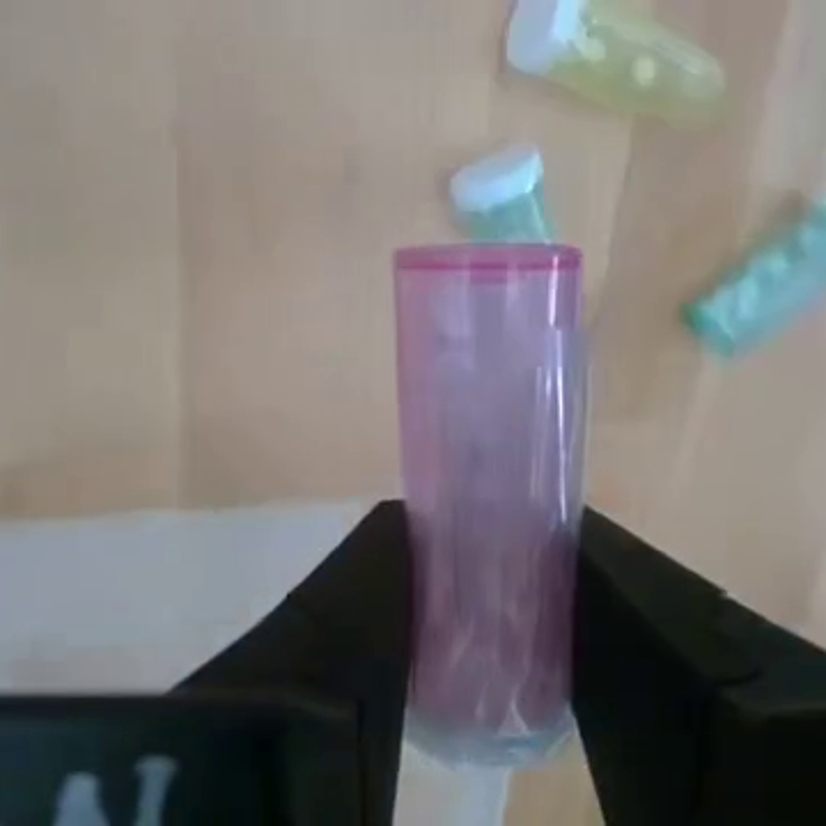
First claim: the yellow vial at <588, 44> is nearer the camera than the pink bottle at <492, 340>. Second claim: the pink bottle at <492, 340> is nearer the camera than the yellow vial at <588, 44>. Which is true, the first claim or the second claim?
The second claim.

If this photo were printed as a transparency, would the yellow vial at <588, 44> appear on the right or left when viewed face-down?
Left.

